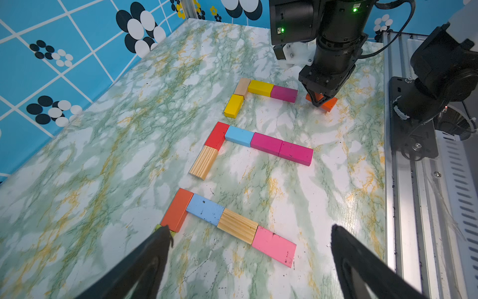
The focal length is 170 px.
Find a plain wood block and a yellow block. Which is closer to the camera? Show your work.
Plain wood block: pixel (234, 223), depth ≈ 26.4 cm
Yellow block: pixel (236, 101), depth ≈ 40.1 cm
Comparison: 26.4 < 40.1
Answer: plain wood block
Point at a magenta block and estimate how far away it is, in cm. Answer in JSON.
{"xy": [299, 154], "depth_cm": 31.7}
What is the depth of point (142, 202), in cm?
30.7
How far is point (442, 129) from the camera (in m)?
0.323
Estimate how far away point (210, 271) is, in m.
0.246
